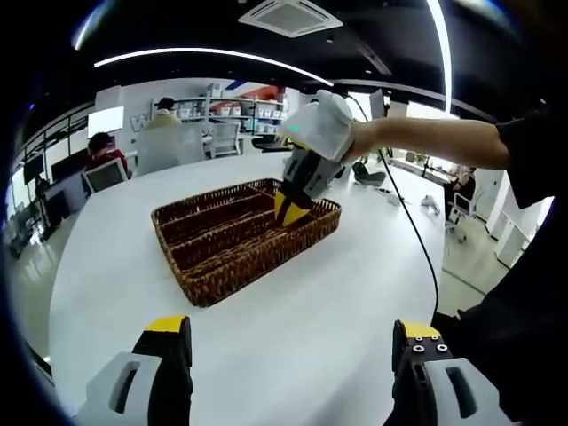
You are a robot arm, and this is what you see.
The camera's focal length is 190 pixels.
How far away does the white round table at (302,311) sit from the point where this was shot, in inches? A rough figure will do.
It's roughly 9 inches from the lens.
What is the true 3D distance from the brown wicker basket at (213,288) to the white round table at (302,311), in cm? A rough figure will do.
Just about 12 centimetres.
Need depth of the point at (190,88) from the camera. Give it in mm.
Approximately 3032 millimetres.
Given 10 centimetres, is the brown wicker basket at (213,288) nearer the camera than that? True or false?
False.
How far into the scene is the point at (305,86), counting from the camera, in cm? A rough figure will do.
It's about 471 centimetres away.
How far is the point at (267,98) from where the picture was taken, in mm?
About 4429 millimetres from the camera.
